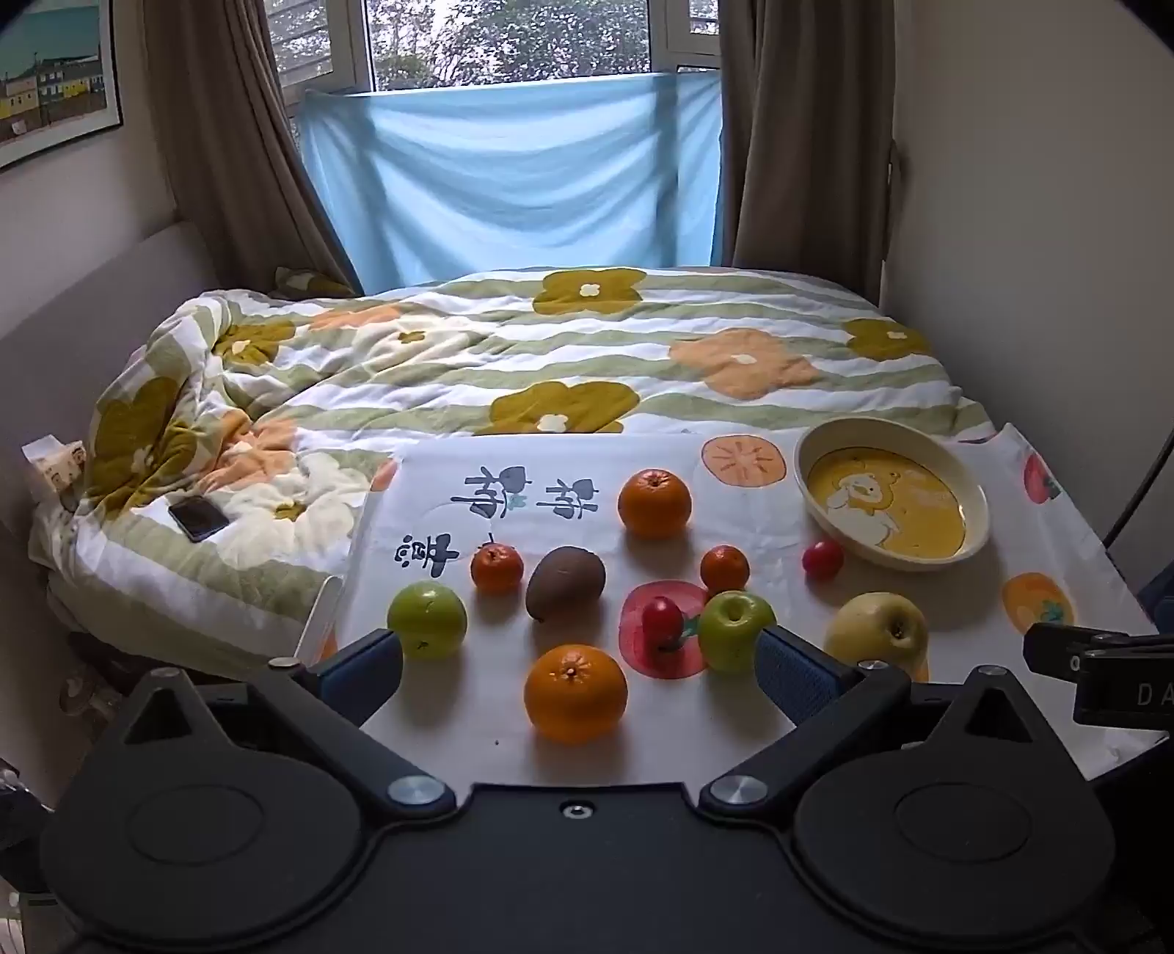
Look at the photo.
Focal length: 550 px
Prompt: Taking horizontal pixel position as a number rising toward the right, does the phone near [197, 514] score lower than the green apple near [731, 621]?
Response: Yes

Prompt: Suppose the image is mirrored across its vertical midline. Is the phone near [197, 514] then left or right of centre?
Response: Right

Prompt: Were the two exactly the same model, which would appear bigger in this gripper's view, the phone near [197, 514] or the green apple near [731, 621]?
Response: The green apple

